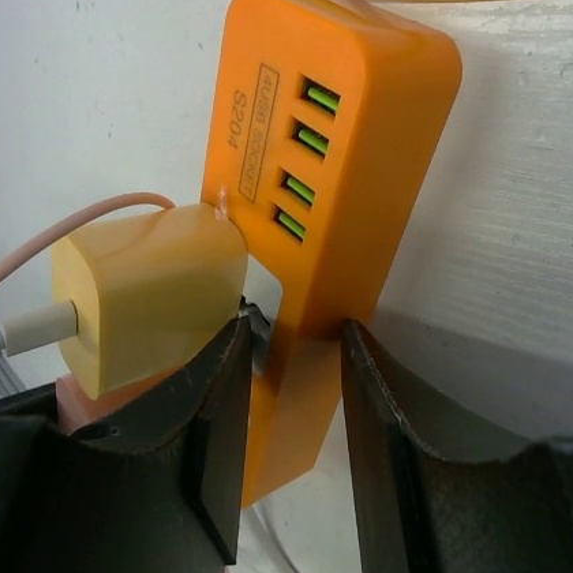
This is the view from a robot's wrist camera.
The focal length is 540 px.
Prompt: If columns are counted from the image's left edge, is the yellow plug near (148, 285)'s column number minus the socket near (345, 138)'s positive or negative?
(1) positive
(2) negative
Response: 2

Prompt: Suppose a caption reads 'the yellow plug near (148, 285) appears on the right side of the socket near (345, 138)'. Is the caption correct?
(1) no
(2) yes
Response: 1

